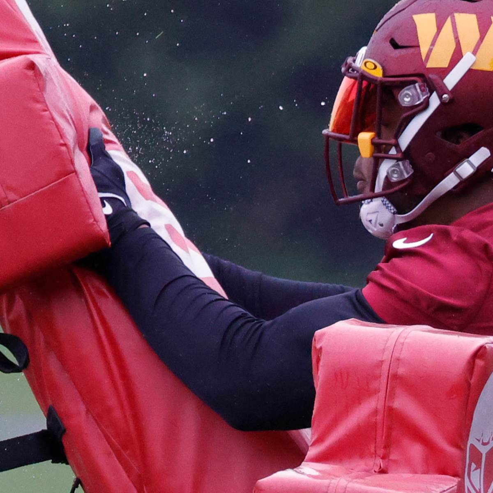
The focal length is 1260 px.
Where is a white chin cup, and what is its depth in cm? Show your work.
Pixel: (378, 217)
Edges: (369, 199), (389, 236)
Size in the image = sqrt((389 - 369)^2 + (236 - 199)^2) = 42 px
Physical size ≈ 6.1 cm
Depth = focal length * physical size / size in the image = 1260 * 6.1 / 42 = 183.0 cm
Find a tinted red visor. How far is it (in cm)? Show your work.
Pixel: (354, 108)
Edges: (346, 134), (362, 79)
Size in the image = sqrt((362 - 346)^2 + (134 - 79)^2) = 57 px
Physical size ≈ 8.3 cm
Depth = focal length * physical size / size in the image = 1260 * 8.3 / 57 = 183.5 cm
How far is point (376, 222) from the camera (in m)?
1.840
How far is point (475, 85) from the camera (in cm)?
172.0
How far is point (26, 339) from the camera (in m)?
1.829
